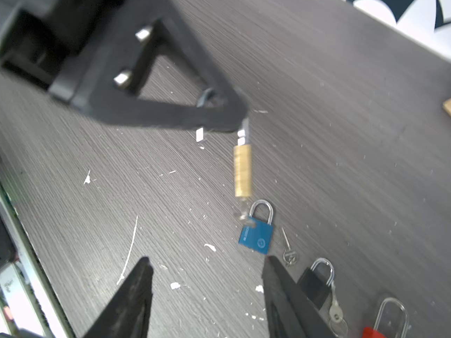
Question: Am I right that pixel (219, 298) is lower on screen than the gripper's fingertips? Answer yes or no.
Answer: yes

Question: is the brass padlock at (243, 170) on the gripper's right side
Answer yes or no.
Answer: yes

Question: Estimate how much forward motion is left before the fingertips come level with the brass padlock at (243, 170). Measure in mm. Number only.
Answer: 47

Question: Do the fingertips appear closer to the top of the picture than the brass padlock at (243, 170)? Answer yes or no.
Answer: no

